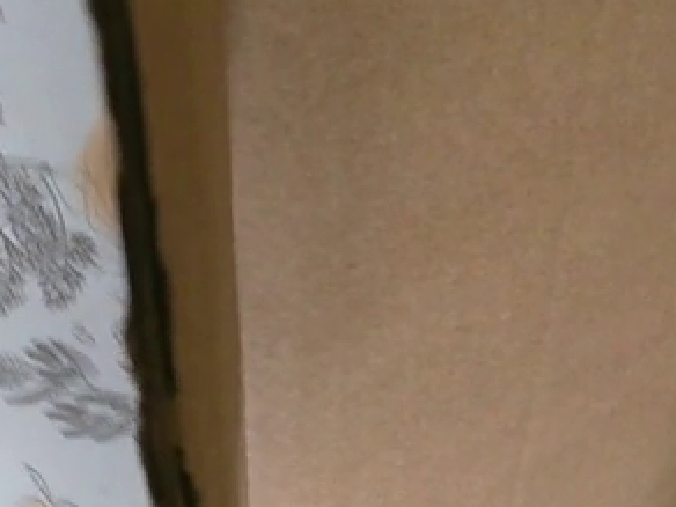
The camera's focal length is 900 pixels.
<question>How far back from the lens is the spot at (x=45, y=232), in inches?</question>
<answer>9.7 in</answer>
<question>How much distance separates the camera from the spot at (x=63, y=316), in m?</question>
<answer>0.250 m</answer>
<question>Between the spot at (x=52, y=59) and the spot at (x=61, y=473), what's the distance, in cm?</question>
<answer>11.9 cm</answer>
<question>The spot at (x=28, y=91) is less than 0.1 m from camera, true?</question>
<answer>no</answer>
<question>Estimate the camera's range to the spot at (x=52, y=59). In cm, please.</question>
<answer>24.2 cm</answer>
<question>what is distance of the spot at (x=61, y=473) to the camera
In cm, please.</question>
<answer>25.5 cm</answer>
